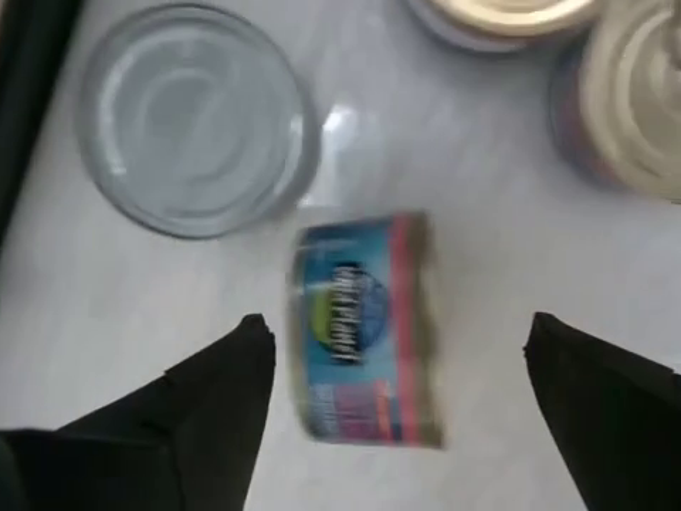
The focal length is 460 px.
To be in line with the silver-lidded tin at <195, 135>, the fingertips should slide 0.081 meters left.
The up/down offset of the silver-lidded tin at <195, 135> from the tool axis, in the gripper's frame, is 0.039 meters up.
